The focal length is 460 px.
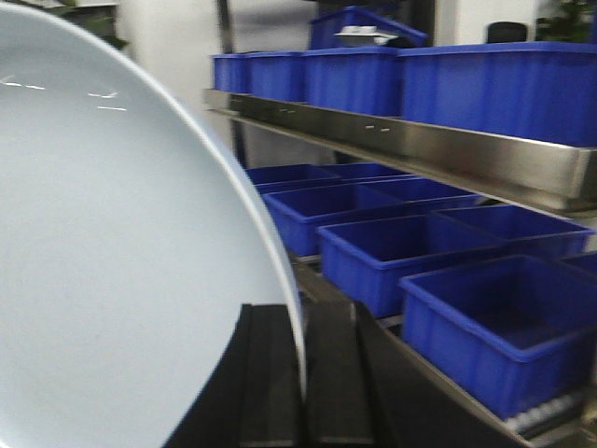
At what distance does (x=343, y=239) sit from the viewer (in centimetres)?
158.2

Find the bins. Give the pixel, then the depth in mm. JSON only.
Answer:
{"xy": [504, 328], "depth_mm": 1346}

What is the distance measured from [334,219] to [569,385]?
85.3 centimetres

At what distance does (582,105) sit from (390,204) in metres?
1.07

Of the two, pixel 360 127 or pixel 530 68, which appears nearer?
pixel 530 68

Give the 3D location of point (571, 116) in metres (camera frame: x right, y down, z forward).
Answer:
(0.441, -0.148, 0.754)

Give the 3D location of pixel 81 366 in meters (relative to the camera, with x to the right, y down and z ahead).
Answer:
(-0.073, 0.054, 0.158)

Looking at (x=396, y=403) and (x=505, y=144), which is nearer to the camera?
(x=396, y=403)

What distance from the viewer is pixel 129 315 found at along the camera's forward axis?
0.15m

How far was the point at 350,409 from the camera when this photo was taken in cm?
8.1

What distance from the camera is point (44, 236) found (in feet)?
0.51

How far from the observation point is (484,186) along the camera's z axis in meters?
0.76

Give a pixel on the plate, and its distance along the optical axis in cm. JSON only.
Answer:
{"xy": [112, 261], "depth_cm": 15.1}

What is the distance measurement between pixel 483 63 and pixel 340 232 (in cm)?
83.6

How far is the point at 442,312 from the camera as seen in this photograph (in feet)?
3.61

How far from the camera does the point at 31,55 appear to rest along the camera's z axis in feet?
0.46

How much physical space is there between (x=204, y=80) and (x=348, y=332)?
2.12 m

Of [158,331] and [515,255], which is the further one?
[515,255]

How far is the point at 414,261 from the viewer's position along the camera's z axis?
4.399 feet
